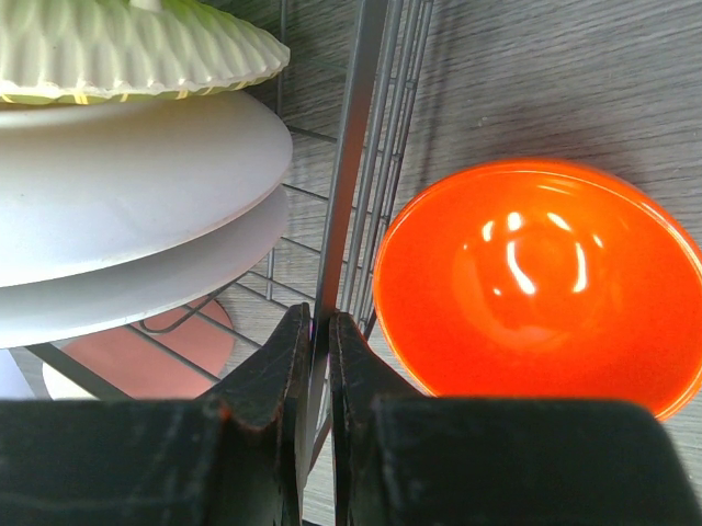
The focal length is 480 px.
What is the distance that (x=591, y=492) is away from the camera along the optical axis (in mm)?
31

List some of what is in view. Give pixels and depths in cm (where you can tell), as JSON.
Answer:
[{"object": "orange-red bowl", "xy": [545, 285], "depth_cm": 19.4}, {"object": "rack wire", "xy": [344, 197]}]

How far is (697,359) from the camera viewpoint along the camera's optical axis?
0.483 ft

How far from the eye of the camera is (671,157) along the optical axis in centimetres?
17.6

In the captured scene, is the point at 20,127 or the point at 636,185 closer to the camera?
the point at 20,127

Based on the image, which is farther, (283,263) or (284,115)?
(283,263)

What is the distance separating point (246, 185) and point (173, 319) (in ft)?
0.601

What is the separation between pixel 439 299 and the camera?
0.203 meters

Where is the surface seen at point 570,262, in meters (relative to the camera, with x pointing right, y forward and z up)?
(0.085, 0.187, 0.000)

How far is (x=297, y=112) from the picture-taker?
23.8cm

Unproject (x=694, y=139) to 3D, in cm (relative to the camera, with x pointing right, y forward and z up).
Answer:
(12.0, 17.1, 4.3)

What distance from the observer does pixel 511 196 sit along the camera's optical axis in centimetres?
18.7

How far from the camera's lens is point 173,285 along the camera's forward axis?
134 mm

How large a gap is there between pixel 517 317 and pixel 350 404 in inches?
5.68

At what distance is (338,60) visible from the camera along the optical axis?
0.217 meters

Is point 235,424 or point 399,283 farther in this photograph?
point 399,283

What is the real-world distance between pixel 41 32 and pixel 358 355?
113mm

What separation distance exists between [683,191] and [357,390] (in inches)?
6.38
